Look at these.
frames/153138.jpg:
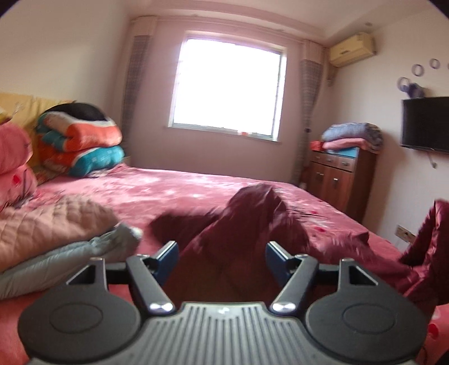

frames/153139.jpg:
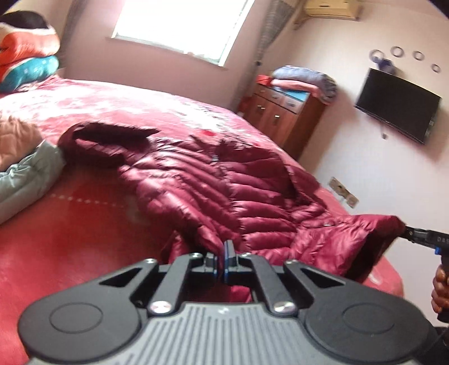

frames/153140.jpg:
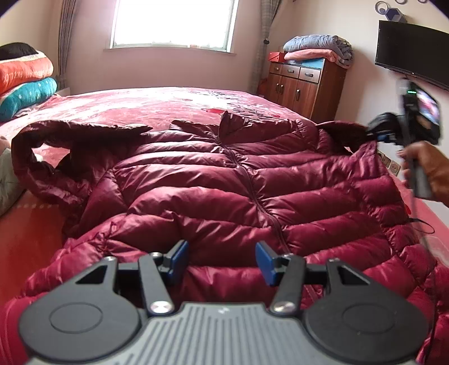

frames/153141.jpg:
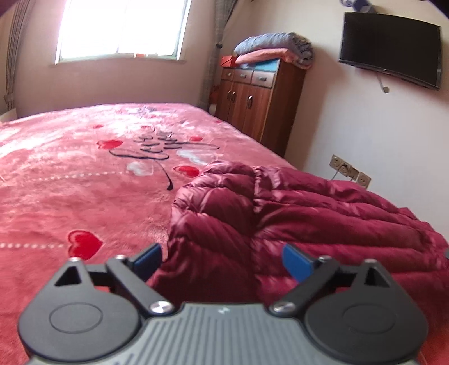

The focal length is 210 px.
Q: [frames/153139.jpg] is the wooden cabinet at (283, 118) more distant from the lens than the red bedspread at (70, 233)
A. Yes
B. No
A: A. Yes
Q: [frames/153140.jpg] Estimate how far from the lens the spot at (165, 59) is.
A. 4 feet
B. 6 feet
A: B. 6 feet
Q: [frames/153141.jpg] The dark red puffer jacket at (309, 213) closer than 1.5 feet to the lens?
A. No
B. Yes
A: B. Yes
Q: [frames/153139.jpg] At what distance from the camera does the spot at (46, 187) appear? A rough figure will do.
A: 1 foot.
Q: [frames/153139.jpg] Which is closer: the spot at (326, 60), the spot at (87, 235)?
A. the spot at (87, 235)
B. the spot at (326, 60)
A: A. the spot at (87, 235)
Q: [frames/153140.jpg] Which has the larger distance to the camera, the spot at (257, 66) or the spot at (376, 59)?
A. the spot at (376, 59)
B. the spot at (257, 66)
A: B. the spot at (257, 66)
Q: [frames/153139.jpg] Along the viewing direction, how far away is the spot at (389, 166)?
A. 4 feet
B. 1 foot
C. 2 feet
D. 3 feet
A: A. 4 feet
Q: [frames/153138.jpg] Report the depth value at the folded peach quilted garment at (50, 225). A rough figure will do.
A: 1 foot.
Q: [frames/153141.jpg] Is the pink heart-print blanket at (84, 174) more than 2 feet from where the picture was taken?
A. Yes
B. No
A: B. No
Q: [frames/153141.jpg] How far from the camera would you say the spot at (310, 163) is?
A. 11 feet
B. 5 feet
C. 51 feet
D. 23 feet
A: B. 5 feet
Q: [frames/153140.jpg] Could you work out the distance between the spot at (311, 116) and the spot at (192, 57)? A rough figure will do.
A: 5 feet.
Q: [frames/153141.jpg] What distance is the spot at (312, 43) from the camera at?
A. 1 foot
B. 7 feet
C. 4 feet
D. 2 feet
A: C. 4 feet
